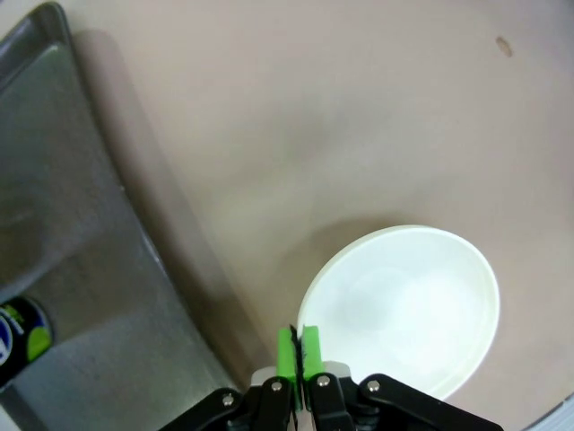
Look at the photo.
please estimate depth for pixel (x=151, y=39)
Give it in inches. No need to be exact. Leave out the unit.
6
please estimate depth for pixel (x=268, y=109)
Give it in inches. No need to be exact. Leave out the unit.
7
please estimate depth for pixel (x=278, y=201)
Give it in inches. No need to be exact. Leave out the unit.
7
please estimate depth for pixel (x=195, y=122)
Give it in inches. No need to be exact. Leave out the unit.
7
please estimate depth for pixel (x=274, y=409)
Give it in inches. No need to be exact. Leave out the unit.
3
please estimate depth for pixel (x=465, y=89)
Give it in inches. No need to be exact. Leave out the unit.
7
